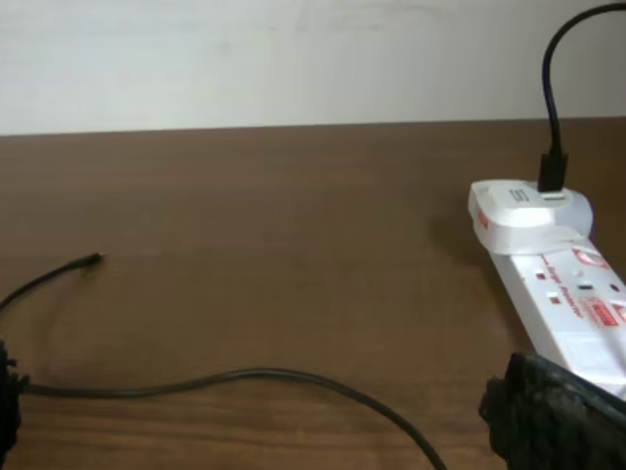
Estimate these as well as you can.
Report the distance the white adapter lies ahead of the fingertips along the gripper's heading. -> Roughly 15.9 cm.
Relative to my fingertips, how far to the side is the white adapter? -> Right 18.6 cm.
